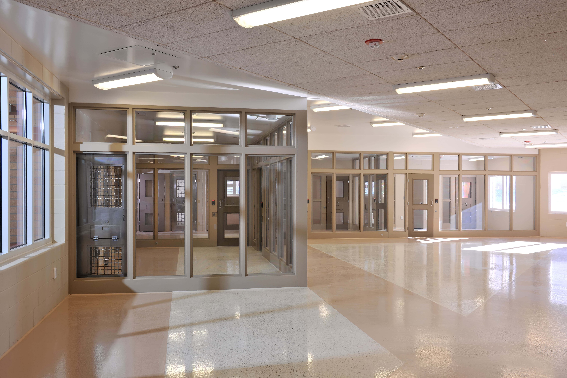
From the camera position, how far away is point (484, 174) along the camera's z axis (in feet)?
45.6

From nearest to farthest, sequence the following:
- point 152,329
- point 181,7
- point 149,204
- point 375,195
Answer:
point 181,7 → point 152,329 → point 149,204 → point 375,195

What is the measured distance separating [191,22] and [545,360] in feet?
13.7

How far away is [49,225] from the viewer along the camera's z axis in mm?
5531

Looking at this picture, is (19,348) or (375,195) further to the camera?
(375,195)

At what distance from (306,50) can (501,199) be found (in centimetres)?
1247

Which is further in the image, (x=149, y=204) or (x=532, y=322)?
(x=149, y=204)

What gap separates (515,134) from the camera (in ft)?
32.2

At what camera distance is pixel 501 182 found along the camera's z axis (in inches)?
554

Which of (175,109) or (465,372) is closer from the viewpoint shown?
(465,372)

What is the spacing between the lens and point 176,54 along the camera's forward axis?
4.34 m

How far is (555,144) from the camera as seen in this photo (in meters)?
12.1

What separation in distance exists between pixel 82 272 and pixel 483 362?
531 cm

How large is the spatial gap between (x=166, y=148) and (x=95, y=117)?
1.14 metres

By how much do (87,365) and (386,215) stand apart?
35.5 ft

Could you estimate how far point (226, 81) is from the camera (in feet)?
17.9

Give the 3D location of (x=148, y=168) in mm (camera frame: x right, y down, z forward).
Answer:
(-2117, -319, 6562)

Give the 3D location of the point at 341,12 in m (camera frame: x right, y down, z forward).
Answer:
(0.41, -1.24, 2.95)

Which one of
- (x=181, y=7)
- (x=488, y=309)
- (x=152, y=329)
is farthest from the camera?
(x=488, y=309)

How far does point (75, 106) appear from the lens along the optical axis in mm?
6027

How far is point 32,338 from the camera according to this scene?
421 cm

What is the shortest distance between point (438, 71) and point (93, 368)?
4.38m

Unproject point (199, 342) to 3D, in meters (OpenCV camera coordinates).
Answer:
(-0.83, 1.51, 4.10)
